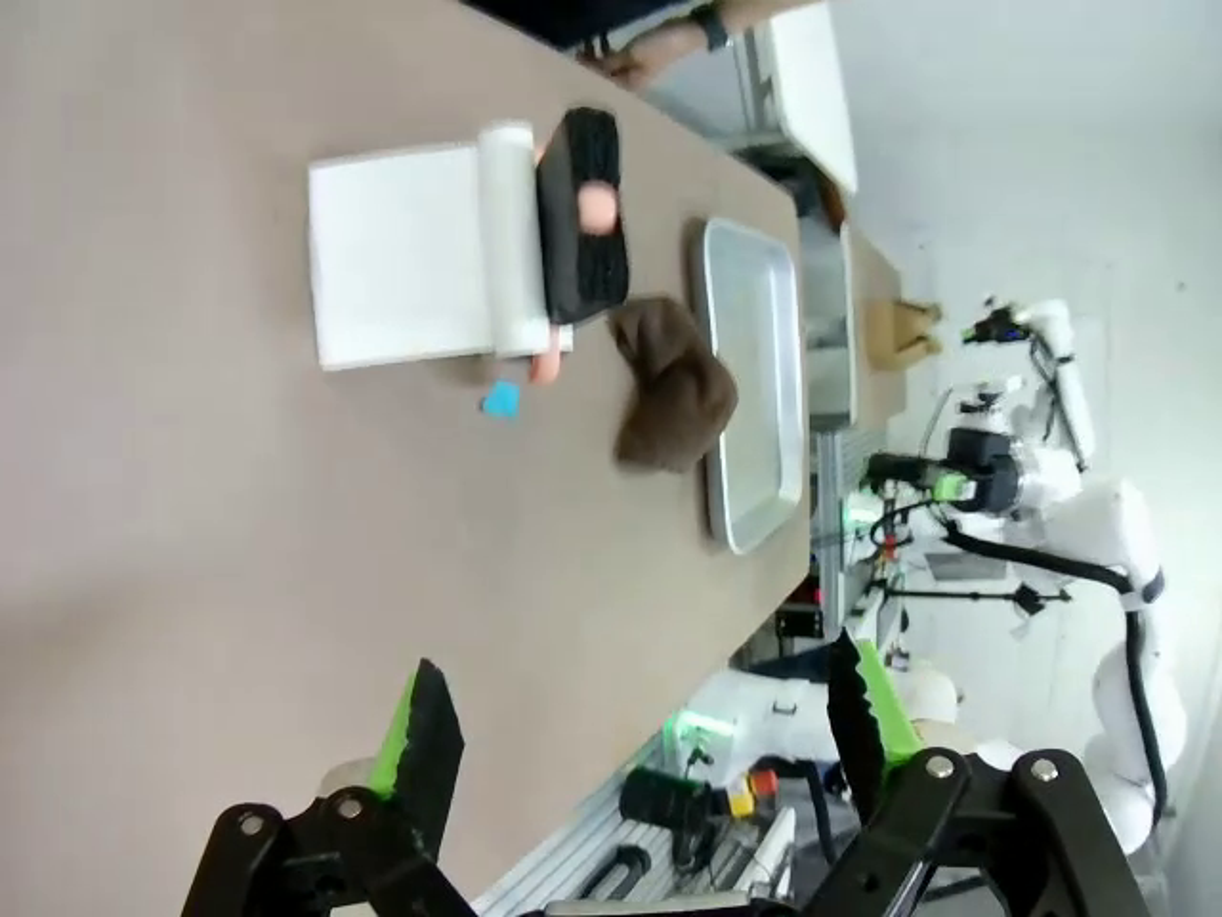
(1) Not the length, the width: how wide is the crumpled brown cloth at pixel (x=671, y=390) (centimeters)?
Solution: 8.7 cm.
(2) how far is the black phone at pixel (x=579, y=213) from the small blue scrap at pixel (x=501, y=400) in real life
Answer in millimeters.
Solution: 191 mm.
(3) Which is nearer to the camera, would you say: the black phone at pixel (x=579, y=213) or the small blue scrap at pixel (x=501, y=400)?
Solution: The black phone.
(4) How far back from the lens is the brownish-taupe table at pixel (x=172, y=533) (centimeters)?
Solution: 24.0 cm.
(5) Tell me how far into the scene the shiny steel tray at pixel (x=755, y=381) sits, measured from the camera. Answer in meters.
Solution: 0.834 m.
